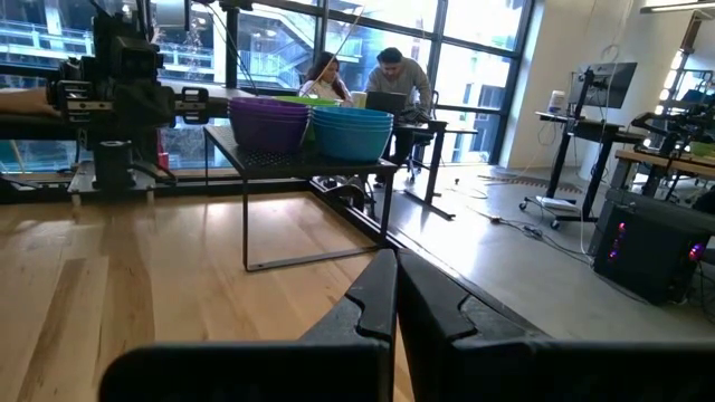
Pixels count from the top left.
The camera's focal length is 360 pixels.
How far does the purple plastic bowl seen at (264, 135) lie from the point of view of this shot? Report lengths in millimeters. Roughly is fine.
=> 504
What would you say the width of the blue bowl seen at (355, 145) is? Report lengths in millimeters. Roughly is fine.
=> 42
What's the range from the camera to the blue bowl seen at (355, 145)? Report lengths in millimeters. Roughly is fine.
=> 500
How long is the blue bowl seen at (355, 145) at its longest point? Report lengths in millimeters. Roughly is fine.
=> 96
